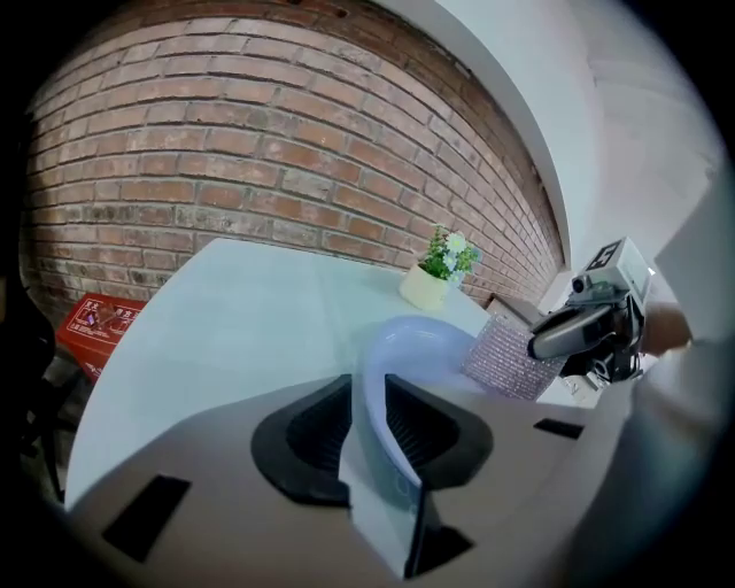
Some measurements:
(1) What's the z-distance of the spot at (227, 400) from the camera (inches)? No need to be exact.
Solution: Measured from the camera, the spot at (227, 400) is 4 inches away.
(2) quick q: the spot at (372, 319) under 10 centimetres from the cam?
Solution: nope
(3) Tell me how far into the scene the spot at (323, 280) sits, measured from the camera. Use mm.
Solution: The spot at (323, 280) lies at roughly 319 millimetres from the camera.
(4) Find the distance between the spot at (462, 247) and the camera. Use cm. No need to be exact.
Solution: The spot at (462, 247) appears at a camera distance of 27 centimetres.
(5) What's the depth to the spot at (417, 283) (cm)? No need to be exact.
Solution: The range from the camera to the spot at (417, 283) is 35 centimetres.
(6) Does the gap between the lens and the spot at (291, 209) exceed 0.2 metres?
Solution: yep
